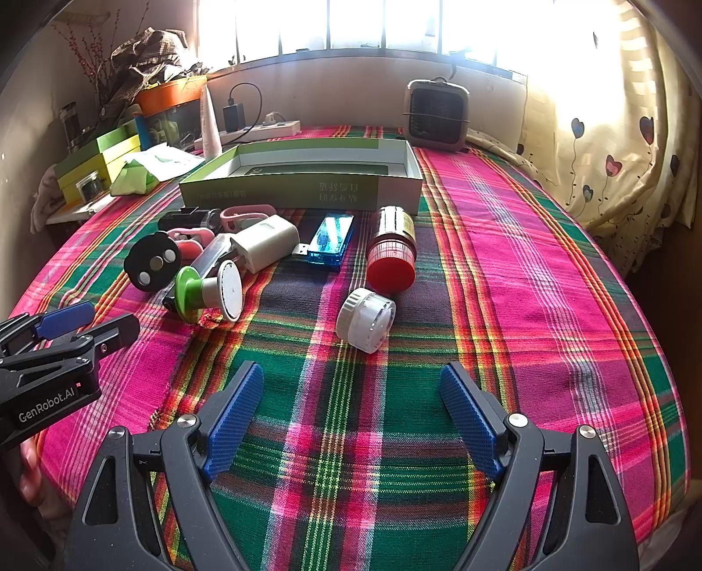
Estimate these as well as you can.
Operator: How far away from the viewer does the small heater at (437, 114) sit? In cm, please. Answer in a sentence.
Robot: The depth of the small heater at (437, 114) is 37.7 centimeters.
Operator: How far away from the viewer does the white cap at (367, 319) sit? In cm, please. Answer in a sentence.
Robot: The depth of the white cap at (367, 319) is 11.7 centimeters.
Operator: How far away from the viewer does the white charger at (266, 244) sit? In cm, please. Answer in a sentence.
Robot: The depth of the white charger at (266, 244) is 16.8 centimeters.
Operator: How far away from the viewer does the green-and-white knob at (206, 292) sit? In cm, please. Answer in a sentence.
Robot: The depth of the green-and-white knob at (206, 292) is 12.9 centimeters.
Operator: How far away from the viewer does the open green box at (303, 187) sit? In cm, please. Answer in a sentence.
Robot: The depth of the open green box at (303, 187) is 22.2 centimeters.
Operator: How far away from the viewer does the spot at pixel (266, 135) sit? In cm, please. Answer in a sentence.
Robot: The depth of the spot at pixel (266, 135) is 49.6 centimeters.
